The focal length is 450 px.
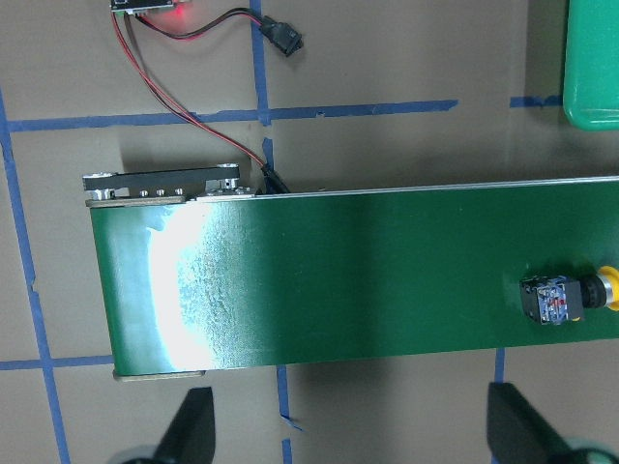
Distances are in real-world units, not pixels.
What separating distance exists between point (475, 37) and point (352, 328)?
0.957 feet

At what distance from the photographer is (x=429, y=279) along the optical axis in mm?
389

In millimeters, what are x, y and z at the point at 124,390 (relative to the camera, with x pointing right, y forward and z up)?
(-199, 474, -166)

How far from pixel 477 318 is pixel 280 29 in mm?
309

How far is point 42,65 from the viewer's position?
1.314 ft

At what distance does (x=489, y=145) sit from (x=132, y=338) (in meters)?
0.377

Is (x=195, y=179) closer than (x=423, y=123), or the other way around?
(x=195, y=179)

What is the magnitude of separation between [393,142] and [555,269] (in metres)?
0.186

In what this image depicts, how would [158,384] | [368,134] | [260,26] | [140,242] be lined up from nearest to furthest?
1. [140,242]
2. [260,26]
3. [368,134]
4. [158,384]

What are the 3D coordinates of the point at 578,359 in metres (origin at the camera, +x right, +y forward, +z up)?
(0.297, 0.498, -0.140)

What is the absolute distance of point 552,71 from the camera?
42.8cm

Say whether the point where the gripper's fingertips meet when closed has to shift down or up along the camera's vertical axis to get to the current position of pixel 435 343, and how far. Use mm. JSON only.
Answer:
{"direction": "down", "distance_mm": 41}

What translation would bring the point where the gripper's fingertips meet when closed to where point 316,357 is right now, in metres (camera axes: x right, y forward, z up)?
(-0.008, 0.236, -0.052)

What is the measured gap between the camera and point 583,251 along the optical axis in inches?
15.52

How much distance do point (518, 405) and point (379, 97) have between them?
347mm

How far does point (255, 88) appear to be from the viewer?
1.364 feet

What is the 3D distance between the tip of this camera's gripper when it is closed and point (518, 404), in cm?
5.8

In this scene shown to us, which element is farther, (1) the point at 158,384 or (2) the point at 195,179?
(1) the point at 158,384

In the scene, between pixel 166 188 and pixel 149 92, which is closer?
pixel 166 188

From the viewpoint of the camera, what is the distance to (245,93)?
0.416 m

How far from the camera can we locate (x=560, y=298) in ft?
1.241

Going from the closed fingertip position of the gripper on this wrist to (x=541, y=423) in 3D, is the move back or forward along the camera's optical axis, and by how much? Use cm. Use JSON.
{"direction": "back", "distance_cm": 4.3}

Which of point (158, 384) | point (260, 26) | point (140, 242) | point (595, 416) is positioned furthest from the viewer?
point (595, 416)

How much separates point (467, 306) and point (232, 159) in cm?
25.5

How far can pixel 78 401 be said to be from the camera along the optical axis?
0.474 m

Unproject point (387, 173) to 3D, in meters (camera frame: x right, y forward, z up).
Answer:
(0.074, 0.440, 0.059)

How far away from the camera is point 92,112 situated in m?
0.412
